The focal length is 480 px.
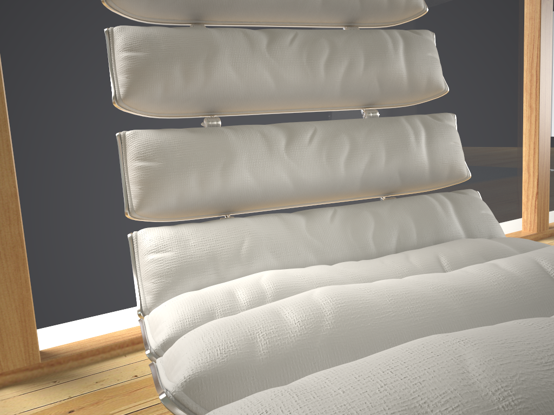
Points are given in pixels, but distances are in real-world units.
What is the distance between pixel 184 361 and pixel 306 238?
32cm

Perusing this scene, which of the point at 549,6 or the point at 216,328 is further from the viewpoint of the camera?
the point at 549,6

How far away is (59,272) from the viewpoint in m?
1.07

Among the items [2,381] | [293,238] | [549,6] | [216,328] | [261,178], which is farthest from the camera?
[549,6]

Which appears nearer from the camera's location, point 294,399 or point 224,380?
point 294,399

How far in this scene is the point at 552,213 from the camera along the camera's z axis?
200cm

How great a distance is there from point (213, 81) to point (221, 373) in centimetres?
47

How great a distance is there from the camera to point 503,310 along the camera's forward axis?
1.29 ft

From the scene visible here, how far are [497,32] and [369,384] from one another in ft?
5.94

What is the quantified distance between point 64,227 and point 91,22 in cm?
46

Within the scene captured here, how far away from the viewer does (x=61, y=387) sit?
1000 mm

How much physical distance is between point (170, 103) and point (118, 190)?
494 mm

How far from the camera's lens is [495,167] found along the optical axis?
179 centimetres

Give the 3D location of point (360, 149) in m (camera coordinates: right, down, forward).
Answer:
(0.13, -0.07, 0.72)

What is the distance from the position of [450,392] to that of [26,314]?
104cm

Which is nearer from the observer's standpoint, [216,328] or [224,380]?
[224,380]

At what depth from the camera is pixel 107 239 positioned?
3.66 ft

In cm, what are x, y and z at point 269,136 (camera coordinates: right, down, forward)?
(-1, -8, 69)

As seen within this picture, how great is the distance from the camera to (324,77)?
2.45 ft

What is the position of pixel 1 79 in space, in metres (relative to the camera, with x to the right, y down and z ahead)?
(-0.55, -0.23, 0.97)

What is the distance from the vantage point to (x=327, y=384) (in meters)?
0.23

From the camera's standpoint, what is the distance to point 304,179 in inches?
27.4

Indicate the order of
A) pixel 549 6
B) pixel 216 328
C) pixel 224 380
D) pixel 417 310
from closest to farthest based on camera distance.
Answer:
pixel 224 380 < pixel 216 328 < pixel 417 310 < pixel 549 6
